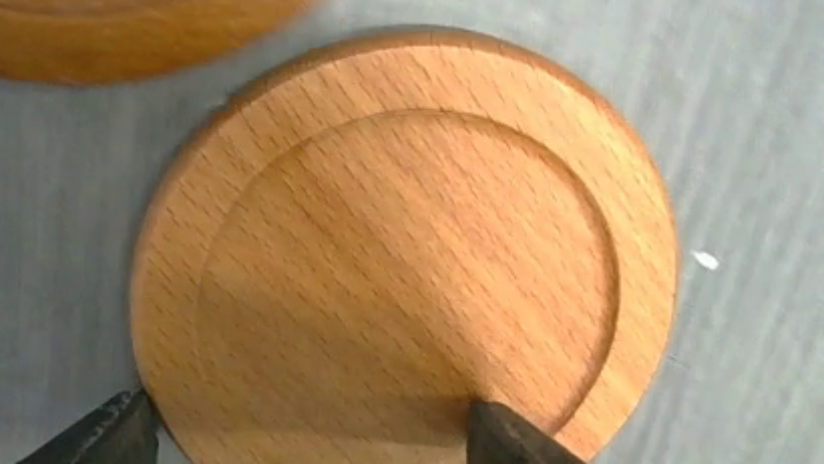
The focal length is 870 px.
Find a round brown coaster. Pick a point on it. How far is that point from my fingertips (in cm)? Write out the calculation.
Where the fingertips would meet: at (308, 415), depth ≈ 14.9 cm
Round brown coaster: at (408, 250), depth ≈ 13.8 cm
Ahead = object depth - fingertip depth = 13.8 - 14.9 = -1.1 cm
Right of the fingertips ≈ 1.6 cm
Down from the fingertips ≈ -2.8 cm
Total distance = √(ahead² + right² + down²) = √((-1.1)² + 1.6² + (-2.8)²) = 3.4 cm
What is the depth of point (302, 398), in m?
0.146
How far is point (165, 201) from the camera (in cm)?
13.1
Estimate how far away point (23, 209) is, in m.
0.135
